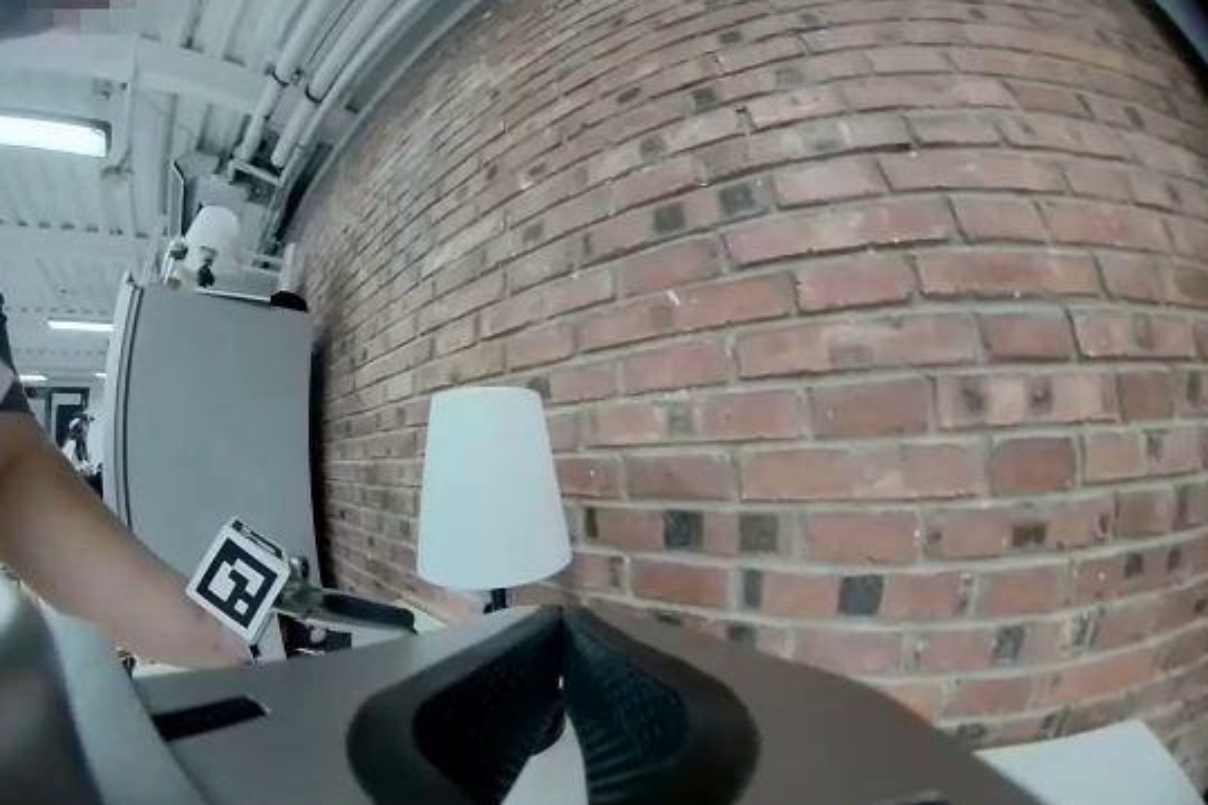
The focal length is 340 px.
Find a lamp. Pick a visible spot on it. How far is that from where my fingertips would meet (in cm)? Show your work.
Where the fingertips would meet: pixel (538, 600), depth ≈ 10.7 cm
Lamp: pixel (493, 517), depth ≈ 28.7 cm
Forward = object depth - fingertip depth = 28.7 - 10.7 = 18.0 cm
Right of the fingertips ≈ -5.0 cm
Down from the fingertips ≈ 1.4 cm
Distance = sqrt(forward^2 + right^2 + down^2) = sqrt(18.0^2 + (-5.0)^2 + 1.4^2) = 18.7 cm
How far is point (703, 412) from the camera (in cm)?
33.0
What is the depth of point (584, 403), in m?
0.412
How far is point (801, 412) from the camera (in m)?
0.275
